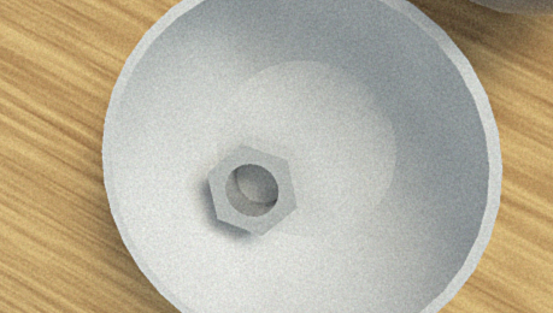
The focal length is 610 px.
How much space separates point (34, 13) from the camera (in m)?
0.206

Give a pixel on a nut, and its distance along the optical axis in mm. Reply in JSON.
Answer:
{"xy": [246, 207], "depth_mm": 193}

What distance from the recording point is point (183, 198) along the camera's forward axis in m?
0.197

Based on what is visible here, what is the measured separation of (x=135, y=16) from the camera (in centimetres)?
19.9

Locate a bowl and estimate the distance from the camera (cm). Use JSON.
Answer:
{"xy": [353, 141], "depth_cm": 19.1}

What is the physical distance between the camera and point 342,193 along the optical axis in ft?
0.641

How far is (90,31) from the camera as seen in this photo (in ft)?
0.667

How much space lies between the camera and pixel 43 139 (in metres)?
0.217

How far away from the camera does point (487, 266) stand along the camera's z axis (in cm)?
19.6
